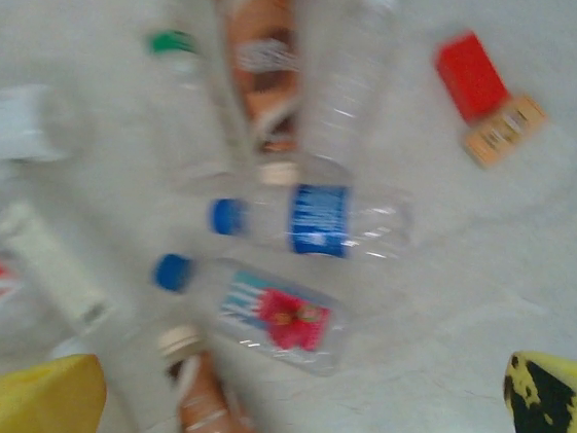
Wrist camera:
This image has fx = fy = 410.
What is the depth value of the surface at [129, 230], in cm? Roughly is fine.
38 centimeters
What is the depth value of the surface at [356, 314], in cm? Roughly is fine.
34 centimeters
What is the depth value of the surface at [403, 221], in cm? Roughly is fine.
30 centimeters
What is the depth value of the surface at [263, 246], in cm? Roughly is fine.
35 centimeters
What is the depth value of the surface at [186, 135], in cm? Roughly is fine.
34 centimeters
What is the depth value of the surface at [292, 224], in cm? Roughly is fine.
30 centimeters
